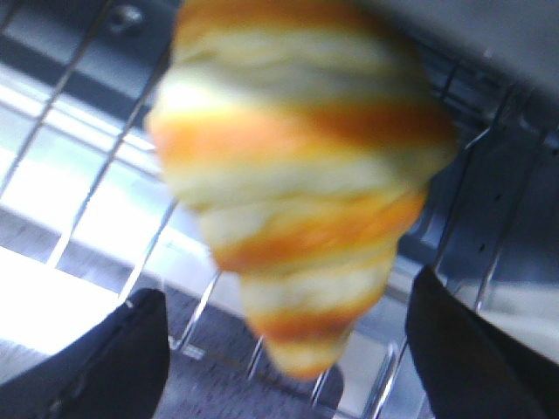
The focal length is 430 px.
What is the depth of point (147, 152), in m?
0.171
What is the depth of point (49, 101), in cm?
16.5
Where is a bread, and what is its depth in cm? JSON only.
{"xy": [301, 193], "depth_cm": 9.7}
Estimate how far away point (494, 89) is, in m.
0.215
